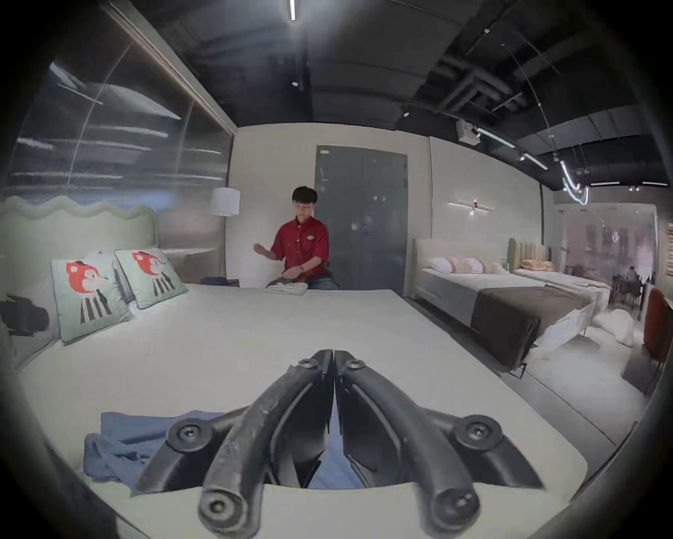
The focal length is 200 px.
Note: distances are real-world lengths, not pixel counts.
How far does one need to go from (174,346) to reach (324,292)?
955 millimetres

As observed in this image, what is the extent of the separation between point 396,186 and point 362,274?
147.0 centimetres

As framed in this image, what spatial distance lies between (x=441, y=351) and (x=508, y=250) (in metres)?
4.032

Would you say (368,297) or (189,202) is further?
(189,202)

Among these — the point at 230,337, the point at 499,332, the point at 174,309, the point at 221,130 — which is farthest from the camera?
the point at 221,130

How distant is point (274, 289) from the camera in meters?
1.283

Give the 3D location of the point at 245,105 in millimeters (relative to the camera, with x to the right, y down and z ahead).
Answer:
(-1589, -2875, 2465)

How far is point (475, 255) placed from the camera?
285.3cm

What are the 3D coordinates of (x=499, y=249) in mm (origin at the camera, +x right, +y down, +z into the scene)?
(3180, -399, 3028)

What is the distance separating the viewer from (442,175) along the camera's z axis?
280.6 centimetres

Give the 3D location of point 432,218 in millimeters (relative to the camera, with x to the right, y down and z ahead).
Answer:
(1555, -822, 2909)

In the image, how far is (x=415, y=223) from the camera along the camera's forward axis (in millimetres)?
2925

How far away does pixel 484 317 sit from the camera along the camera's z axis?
135.2 cm

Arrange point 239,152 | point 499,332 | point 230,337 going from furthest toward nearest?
1. point 239,152
2. point 499,332
3. point 230,337

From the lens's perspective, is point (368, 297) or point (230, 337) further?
point (368, 297)

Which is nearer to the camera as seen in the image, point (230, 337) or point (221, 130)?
point (230, 337)

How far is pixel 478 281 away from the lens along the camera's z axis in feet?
5.901

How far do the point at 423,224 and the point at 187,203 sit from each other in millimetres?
3281

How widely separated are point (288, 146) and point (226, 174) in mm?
1053

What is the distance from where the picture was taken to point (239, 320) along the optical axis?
78.3cm

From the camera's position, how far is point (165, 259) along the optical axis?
1.028 metres

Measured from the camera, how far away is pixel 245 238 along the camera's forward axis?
2.759 metres

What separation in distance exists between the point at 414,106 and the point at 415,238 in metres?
2.449
